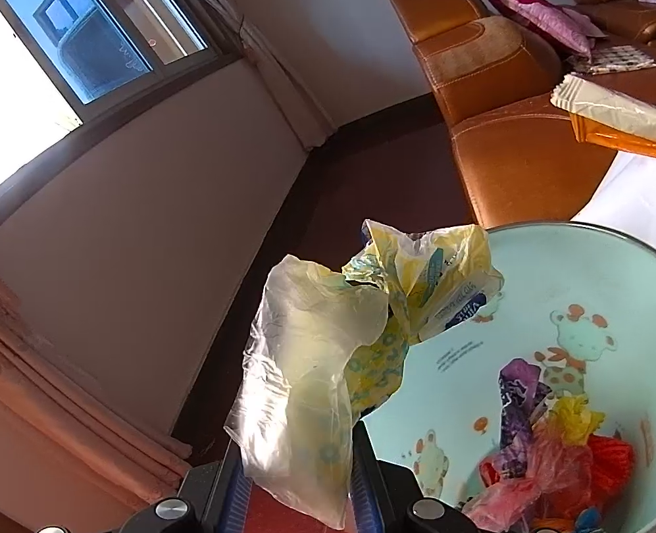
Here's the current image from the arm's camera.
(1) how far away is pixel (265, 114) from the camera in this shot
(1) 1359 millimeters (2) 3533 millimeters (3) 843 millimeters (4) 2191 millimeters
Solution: (4)
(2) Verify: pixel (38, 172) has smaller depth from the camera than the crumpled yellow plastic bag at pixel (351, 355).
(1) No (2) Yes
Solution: (1)
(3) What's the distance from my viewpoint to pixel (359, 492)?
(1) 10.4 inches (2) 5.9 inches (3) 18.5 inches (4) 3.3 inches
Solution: (4)
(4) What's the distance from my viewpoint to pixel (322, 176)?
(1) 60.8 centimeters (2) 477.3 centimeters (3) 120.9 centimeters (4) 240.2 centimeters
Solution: (4)
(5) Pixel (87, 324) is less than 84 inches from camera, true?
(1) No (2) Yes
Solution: (2)
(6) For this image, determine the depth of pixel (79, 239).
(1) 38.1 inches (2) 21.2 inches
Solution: (1)
